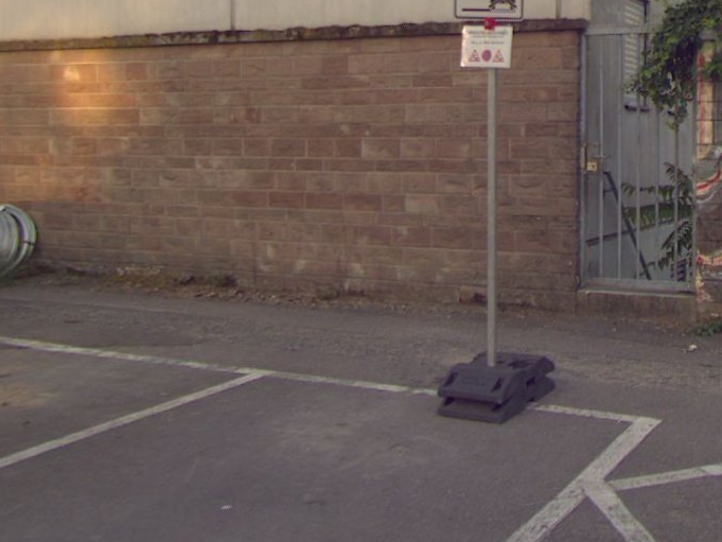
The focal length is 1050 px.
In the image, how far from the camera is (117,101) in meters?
10.4

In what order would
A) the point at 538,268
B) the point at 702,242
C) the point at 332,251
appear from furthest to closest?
the point at 332,251 > the point at 538,268 > the point at 702,242

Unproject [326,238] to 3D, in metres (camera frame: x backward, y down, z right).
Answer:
(-9.30, -0.28, -0.28)

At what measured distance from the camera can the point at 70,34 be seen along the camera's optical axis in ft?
34.3

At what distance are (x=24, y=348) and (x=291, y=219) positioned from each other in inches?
102

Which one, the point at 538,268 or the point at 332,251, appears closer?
the point at 538,268

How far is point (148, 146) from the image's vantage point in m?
10.2

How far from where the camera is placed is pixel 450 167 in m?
8.44

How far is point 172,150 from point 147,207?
590 millimetres

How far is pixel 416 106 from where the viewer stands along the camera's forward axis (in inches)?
342

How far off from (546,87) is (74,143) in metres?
4.91

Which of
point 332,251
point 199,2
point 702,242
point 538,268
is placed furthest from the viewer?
point 199,2

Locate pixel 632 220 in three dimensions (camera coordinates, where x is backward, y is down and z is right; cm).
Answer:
(-899, -42, 237)

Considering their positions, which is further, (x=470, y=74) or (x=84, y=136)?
(x=84, y=136)

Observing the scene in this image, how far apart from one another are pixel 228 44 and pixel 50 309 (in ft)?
8.65

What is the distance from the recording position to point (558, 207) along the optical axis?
814 centimetres

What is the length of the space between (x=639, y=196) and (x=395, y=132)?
2431 millimetres

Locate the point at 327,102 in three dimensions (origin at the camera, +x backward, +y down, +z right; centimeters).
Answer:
(-914, -140, -28)

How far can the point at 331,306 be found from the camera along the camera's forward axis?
8.82 m

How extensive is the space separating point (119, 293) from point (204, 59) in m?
2.12

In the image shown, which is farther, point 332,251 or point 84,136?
point 84,136

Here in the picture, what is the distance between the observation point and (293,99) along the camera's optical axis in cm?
932

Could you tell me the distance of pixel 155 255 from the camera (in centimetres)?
1029
